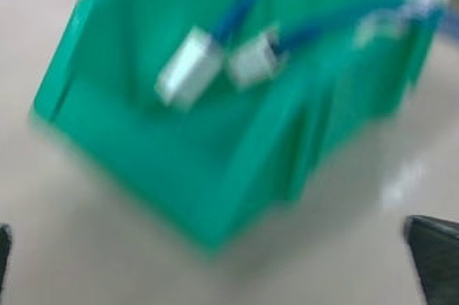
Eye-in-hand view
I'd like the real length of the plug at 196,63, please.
Tip to tip, the plug at 196,63 measures about 4.1 centimetres.
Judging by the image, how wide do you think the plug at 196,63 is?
The real width of the plug at 196,63 is roughly 2.4 centimetres.
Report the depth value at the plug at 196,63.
The distance between the lens and the plug at 196,63 is 27.4 centimetres.
